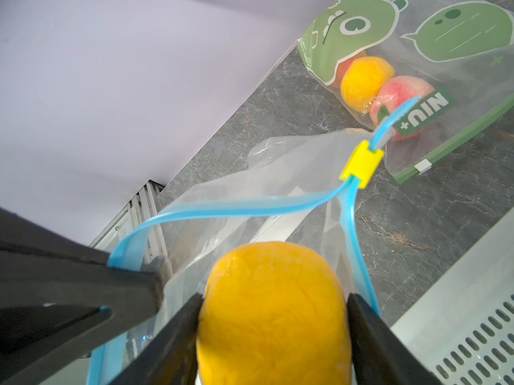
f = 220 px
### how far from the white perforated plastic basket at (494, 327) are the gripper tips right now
~249 mm.

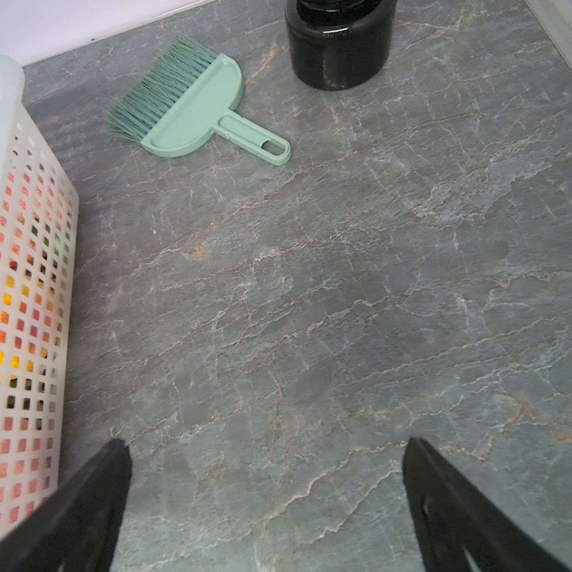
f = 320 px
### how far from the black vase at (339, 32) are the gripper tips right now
~279 mm.

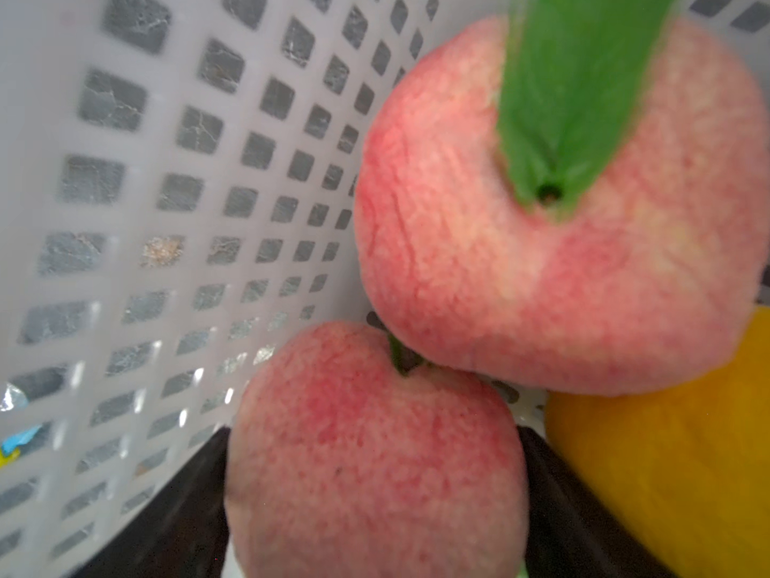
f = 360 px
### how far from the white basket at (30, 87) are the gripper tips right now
~95 mm.

